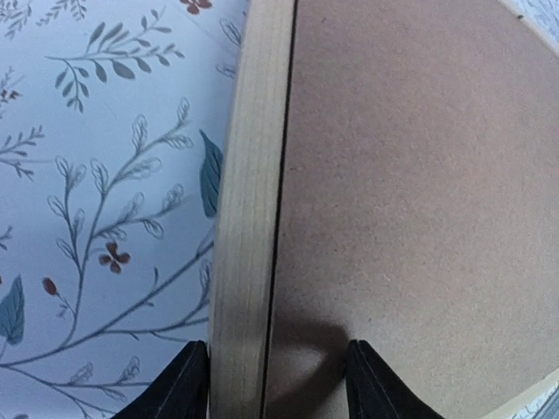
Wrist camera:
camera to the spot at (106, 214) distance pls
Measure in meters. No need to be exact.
It's 0.10 meters away.
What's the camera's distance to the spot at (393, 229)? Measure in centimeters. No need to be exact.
Looks like 12 centimeters.
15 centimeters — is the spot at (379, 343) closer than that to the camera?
Yep.
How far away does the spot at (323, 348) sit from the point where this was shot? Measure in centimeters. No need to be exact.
About 11 centimeters.
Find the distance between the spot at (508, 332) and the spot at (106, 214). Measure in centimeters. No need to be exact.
23 centimeters or so.
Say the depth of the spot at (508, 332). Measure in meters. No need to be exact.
0.14 meters, roughly.
